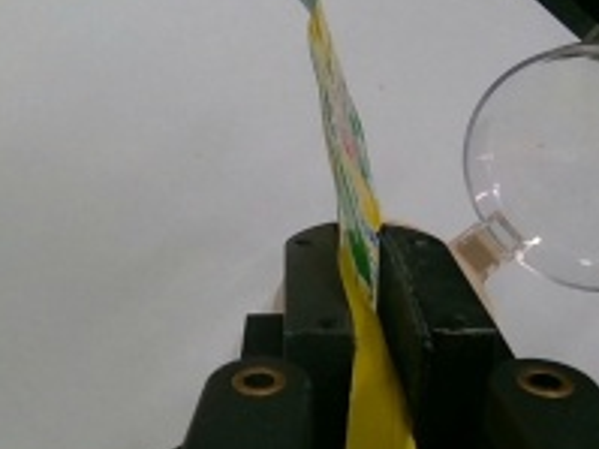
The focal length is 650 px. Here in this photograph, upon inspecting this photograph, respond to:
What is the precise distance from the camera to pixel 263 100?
1.168 feet

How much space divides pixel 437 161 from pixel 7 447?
26.1 cm

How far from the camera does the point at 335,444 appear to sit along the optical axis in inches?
3.26

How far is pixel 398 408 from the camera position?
83mm

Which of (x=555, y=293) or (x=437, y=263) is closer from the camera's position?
(x=437, y=263)

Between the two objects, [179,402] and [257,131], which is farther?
[257,131]

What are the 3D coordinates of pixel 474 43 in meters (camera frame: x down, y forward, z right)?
(-0.113, 0.421, 0.110)

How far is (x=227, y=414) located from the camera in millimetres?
68

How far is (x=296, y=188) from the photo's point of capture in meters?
0.339

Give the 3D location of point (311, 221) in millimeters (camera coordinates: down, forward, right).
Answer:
(-1, 333, 6)

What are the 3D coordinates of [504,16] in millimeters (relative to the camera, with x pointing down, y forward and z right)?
(-136, 440, 135)

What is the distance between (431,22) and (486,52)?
3.9 cm

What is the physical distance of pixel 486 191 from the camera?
0.222 metres

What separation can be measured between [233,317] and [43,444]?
9.6 centimetres

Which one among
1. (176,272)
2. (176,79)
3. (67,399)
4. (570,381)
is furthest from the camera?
(176,79)

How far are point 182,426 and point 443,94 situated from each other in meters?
0.246

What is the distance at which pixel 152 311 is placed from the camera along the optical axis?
0.290 m

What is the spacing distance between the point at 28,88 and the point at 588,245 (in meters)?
0.261

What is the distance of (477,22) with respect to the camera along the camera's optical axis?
430mm

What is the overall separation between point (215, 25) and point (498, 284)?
0.689ft

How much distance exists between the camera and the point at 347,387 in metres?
0.084

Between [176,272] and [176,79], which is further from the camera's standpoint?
[176,79]

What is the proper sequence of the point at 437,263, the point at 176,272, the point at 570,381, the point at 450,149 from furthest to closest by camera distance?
the point at 450,149, the point at 176,272, the point at 437,263, the point at 570,381
